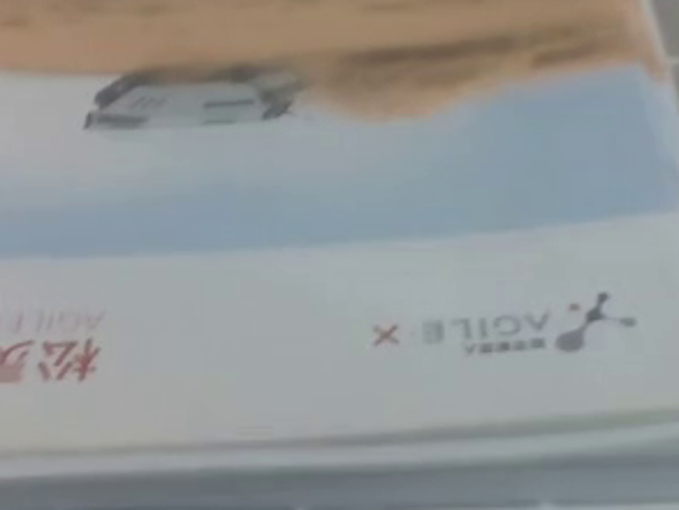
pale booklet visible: Y
